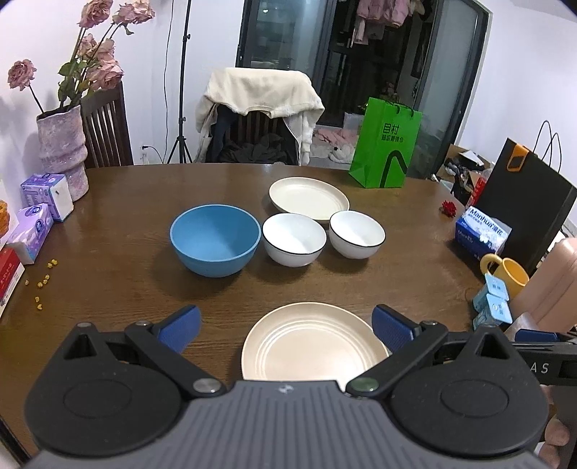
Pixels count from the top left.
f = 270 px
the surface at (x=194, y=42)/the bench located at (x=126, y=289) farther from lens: the surface at (x=194, y=42)
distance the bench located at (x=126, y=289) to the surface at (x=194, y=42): 1745 mm
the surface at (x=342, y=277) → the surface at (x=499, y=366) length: 451 mm
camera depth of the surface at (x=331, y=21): 1582 mm
